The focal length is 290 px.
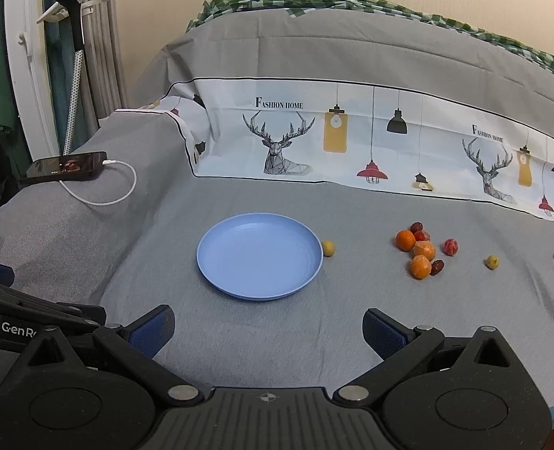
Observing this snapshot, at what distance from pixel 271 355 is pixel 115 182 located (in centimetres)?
36.6

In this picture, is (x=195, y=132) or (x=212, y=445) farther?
(x=195, y=132)

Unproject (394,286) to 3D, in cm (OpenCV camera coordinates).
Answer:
(18.8, 9.6, 43.0)

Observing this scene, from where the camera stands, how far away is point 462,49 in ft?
1.925

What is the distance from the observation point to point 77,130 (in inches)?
31.25

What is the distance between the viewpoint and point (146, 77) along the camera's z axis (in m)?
0.788

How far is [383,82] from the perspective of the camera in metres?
0.676

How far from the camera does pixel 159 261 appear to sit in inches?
18.38

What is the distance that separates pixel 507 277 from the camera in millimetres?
424

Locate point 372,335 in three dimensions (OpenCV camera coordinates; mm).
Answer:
(41, 47, 114)

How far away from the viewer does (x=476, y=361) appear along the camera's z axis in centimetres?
6.3

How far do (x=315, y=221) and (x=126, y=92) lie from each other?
39.83 inches

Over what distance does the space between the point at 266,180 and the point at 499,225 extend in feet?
1.936

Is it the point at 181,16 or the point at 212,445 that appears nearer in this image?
the point at 212,445

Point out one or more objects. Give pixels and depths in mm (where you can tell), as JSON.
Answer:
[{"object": "lone yellow-green fruit", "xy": [492, 261], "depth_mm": 443}, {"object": "empty blue plate", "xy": [260, 256], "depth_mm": 479}, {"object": "printed deer-and-lamp fabric band", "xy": [349, 144]}, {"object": "black phone", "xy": [66, 165], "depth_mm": 390}, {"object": "small yellow fruit", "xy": [328, 247], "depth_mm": 480}]

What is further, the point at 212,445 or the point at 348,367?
the point at 348,367

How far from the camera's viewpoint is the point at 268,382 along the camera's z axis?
0.309 meters

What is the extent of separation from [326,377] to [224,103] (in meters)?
0.703
